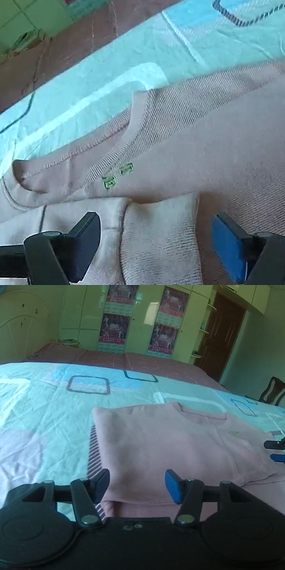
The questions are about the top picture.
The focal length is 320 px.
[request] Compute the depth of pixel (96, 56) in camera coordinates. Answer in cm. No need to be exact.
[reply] around 48 centimetres
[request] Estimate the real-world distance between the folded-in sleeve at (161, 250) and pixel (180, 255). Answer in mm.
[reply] around 14 millimetres
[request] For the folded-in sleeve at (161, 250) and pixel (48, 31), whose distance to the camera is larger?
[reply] pixel (48, 31)
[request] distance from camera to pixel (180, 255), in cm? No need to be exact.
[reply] around 19 centimetres
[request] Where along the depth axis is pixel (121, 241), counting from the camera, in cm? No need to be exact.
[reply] around 22 centimetres
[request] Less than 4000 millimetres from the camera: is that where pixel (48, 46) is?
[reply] yes
